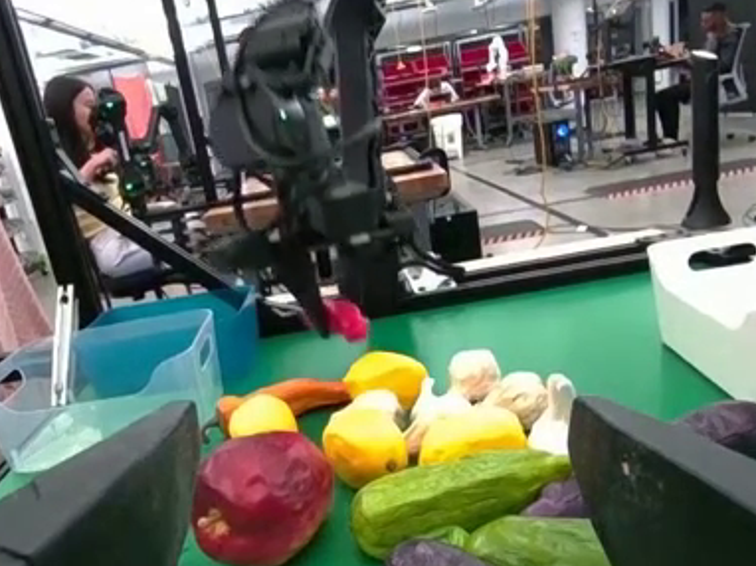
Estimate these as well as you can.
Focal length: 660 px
The vertical direction in the picture that takes the cucumber at pixel 473,489 to the garlic at pixel 519,392 is up.
The gripper backs away from the cucumber at pixel 473,489 by moving to the left.
On the horizontal axis of the image, the gripper is positioned relative to the garlic at pixel 519,392 on the left.
